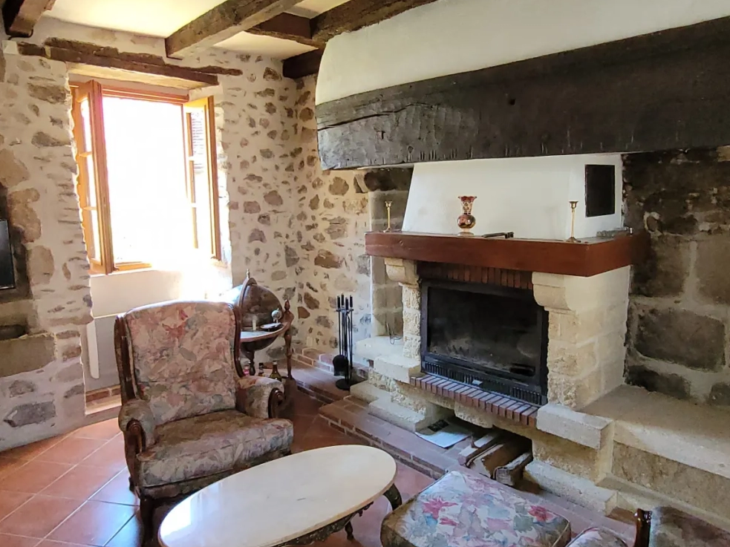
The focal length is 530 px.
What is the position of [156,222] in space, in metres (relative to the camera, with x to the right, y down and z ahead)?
(-1.82, -0.45, 4.49)

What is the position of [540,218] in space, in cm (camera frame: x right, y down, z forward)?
(87, -28, 268)

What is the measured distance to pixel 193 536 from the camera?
67.5 inches

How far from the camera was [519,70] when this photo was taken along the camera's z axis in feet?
7.23

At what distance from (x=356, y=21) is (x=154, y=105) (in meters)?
2.22

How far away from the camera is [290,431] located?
2.58 m

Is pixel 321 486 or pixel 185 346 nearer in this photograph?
pixel 321 486

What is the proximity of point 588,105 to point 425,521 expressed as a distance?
164cm

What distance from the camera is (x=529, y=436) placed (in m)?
2.86

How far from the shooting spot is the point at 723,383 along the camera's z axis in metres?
2.71

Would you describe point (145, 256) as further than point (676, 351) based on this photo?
Yes

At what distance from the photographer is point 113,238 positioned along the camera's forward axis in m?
4.20

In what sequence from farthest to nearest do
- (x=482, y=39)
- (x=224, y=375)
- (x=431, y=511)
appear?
(x=224, y=375) → (x=482, y=39) → (x=431, y=511)

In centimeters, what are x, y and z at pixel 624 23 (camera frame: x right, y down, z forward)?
(91, -88, 190)

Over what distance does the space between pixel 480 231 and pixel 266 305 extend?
5.43ft

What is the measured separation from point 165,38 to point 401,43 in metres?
1.95

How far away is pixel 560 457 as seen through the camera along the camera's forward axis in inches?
107

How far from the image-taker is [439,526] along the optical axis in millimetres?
1827

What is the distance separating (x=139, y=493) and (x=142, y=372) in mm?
599

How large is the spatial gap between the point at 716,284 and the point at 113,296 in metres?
3.91

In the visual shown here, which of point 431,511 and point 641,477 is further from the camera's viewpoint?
point 641,477

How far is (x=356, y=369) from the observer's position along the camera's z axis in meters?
4.07

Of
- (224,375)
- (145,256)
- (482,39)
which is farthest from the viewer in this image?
(145,256)
